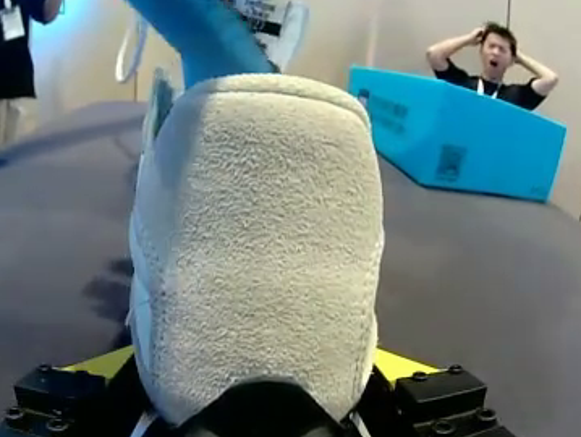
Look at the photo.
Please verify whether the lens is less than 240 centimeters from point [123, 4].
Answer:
Yes.
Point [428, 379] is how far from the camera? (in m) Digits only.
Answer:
0.078
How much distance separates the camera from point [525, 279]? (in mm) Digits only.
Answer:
250
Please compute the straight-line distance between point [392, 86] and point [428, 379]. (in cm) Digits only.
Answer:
51.7
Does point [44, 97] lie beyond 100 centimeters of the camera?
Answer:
Yes.
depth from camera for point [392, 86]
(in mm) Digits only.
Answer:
508
